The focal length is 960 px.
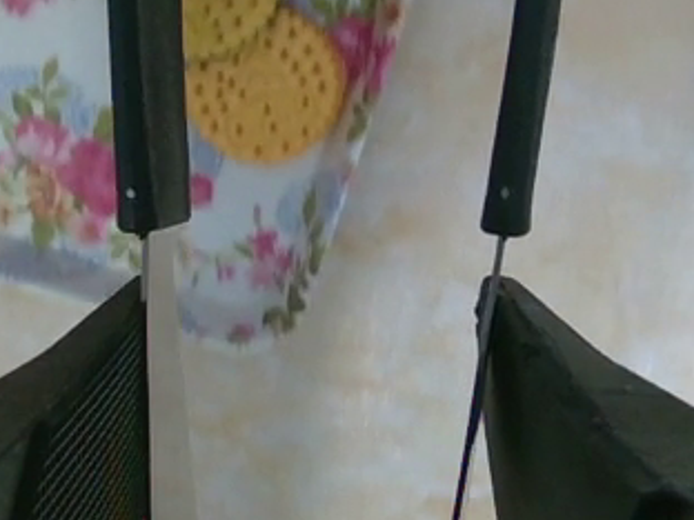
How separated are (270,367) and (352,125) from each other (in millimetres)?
90

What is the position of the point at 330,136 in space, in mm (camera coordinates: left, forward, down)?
(5, 292, -38)

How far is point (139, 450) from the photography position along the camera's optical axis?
0.123 m

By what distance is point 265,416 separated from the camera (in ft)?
1.085

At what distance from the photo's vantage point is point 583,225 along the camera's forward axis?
30.6cm

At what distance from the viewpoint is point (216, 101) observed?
0.284 meters

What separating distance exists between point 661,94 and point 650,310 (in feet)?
0.230

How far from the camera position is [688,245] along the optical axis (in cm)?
30.7

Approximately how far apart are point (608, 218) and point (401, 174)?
0.219 feet

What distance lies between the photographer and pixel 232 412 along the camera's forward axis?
13.01 inches

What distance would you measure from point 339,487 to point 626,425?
25.5cm

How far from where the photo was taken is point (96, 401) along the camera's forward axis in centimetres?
10.2

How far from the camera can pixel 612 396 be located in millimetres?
100

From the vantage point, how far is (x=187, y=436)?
1.084 ft

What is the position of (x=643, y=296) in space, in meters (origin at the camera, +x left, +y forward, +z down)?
(-0.095, 0.313, 0.011)

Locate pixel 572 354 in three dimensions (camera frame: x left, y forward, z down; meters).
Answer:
(-0.026, 0.112, 0.011)

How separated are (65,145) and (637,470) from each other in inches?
9.91
